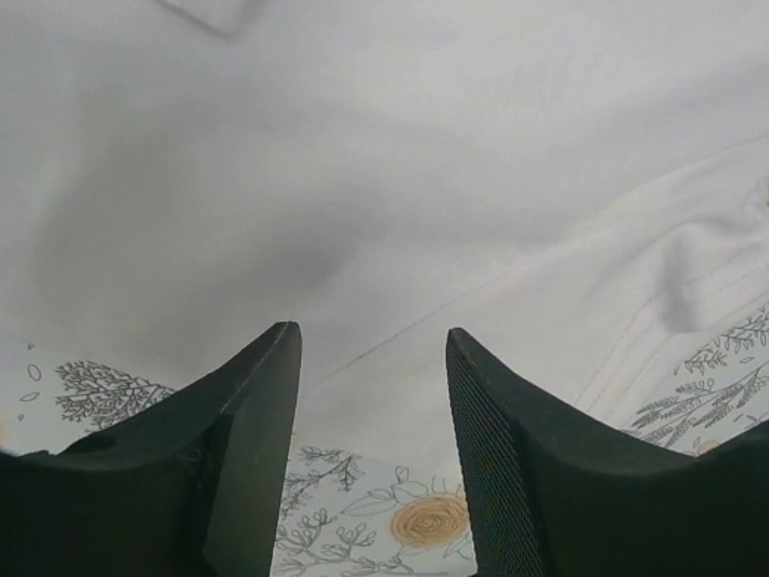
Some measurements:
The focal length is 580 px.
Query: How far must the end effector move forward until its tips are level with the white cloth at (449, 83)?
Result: Roughly 6.7 centimeters.
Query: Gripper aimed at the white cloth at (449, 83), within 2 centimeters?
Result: No
